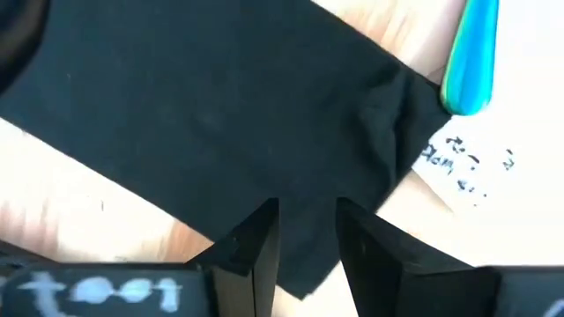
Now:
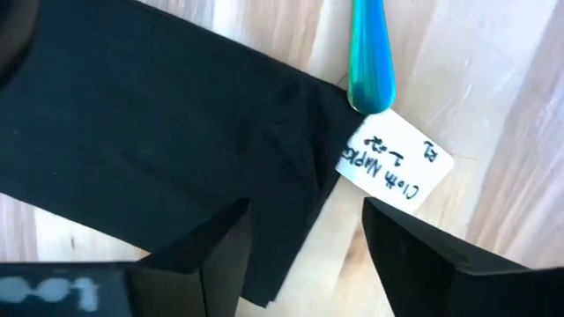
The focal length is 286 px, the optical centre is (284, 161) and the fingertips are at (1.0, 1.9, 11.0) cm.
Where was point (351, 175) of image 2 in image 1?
[423, 173]
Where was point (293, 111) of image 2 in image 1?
[382, 98]
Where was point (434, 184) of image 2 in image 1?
[503, 195]
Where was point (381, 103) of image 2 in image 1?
[472, 106]
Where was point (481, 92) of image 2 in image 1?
out of view
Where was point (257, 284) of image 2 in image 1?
[300, 274]
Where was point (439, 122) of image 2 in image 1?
[524, 132]
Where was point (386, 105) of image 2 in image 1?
[476, 109]
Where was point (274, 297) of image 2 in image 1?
[314, 288]
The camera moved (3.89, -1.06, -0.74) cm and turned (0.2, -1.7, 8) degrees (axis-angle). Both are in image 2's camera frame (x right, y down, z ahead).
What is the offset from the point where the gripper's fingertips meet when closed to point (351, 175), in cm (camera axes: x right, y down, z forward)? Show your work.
Match in image 1: (423, 173)
Lens distortion: small
With the camera's turn undone = (423, 173) rotated by (-0.2, 1.7, -8) degrees = (434, 154)
Disparity in x = 434 - 351 = 83 px
Pixels from centre = 434 - 284 = 150 px
Depth = (focal length * move right - pixels from centre * move ahead) / disparity = (286 * 3.89 - 150 * (-0.74)) / 83 = (1112.54 - (-111)) / 83 = 1223.54 / 83 = 14.7 cm
Right of the camera = (x - centre x) * depth / focal length = (351 - 284) * 14.7 / 286 = 3.4 cm
Down from the camera = (y - centre y) * depth / focal length = (175 - 161) * 14.7 / 286 = 0.7 cm
From the fingertips = (right, down, depth) - fingertips = (3.4, 0.7, 14.7) - (1.0, 1.9, 11.0) = (2.4, -1.2, 3.7) cm
Would the fingertips close on that exact spot? no
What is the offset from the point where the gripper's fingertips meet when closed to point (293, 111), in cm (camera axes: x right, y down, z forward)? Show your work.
Match in image 1: (382, 98)
Lens distortion: small
With the camera's turn undone = (382, 98) rotated by (-0.2, 1.7, -8) degrees = (382, 85)
Disparity in x = 382 - 293 = 89 px
Pixels from centre = 382 - 284 = 98 px
Depth = (focal length * move right - pixels from centre * move ahead) / disparity = (286 * 3.89 - 98 * (-0.74)) / 89 = (1112.54 - (-72.52)) / 89 = 1185.06 / 89 = 13.3 cm
Right of the camera = (x - centre x) * depth / focal length = (293 - 284) * 13.3 / 286 = 0.4 cm
Down from the camera = (y - centre y) * depth / focal length = (111 - 161) * 13.3 / 286 = -2.3 cm
From the fingertips = (right, down, depth) - fingertips = (0.4, -2.3, 13.3) - (1.0, 1.9, 11.0) = (-0.6, -4.2, 2.3) cm
Would the fingertips close on that exact spot? no
